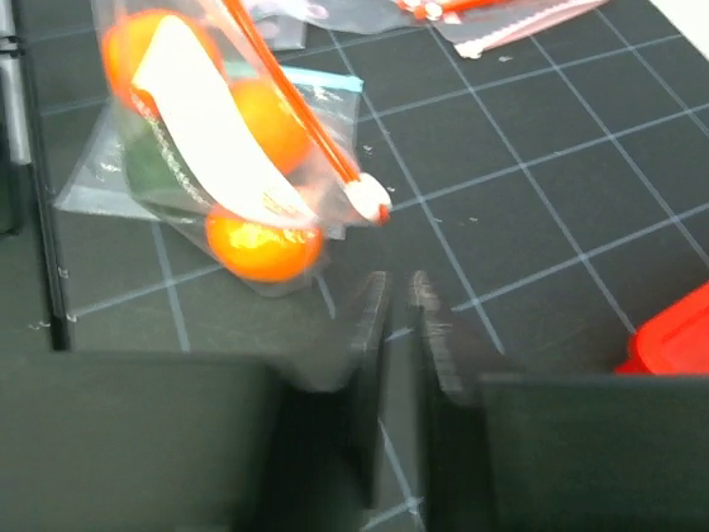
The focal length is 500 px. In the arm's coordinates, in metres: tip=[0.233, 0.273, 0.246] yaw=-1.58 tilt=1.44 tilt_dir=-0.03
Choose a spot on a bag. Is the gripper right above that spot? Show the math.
Bag: pixel (234, 158)
Spot straight below the gripper: (367, 430)
Gap right in the picture ≈ -0.077 m
Gap up in the picture ≈ 0.096 m
Picture right, in the arm's axes = (cos(yaw), sin(yaw)) = (cos(-1.58), sin(-1.58)) = (-0.009, -1.000)
Picture up, in the arm's axes = (-sin(yaw), cos(yaw)) = (1.000, -0.009)
Move = gap right × picture right + gap up × picture up = -0.077 × (-0.009, -1.000) + 0.096 × (1.000, -0.009) = (0.097, 0.076) m
Target = tip + move = (0.233, 0.273) + (0.097, 0.076) = (0.330, 0.349) m
Distance to move = √(0.097² + 0.076²) = 0.123 m
Lined up (within 0.02 m)? 0.123 ≥ 0.02, so no
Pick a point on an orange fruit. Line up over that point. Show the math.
Orange fruit: pixel (257, 252)
Spot straight below the gripper: (367, 430)
Gap right in the picture ≈ -0.081 m
Gap up in the picture ≈ 0.099 m
Picture right, in the arm's axes = (cos(yaw), sin(yaw)) = (cos(-1.58), sin(-1.58)) = (-0.009, -1.000)
Picture up, in the arm's axes = (-sin(yaw), cos(yaw)) = (1.000, -0.009)
Move = gap right × picture right + gap up × picture up = -0.081 × (-0.009, -1.000) + 0.099 × (1.000, -0.009) = (0.100, 0.080) m
Target = tip + move = (0.233, 0.273) + (0.100, 0.080) = (0.333, 0.353) m
Distance to move = √(0.100² + 0.080²) = 0.128 m
Lined up to begin with (within 0.02 m)? 0.128 ≥ 0.02, so no
